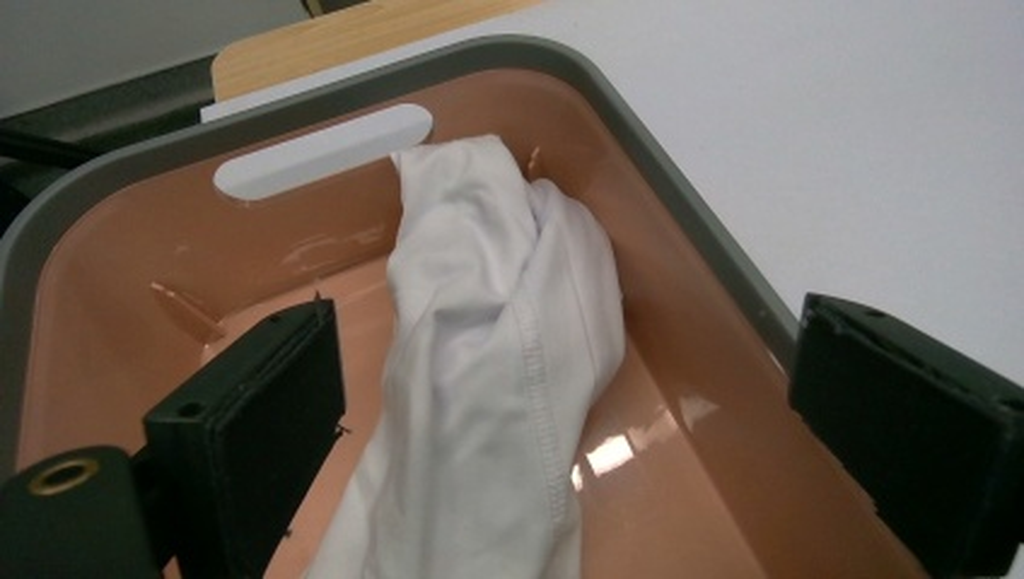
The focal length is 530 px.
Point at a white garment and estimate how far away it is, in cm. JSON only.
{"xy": [460, 510], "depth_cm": 13.3}
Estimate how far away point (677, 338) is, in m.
0.178
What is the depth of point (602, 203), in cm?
20.0
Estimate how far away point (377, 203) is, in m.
0.227
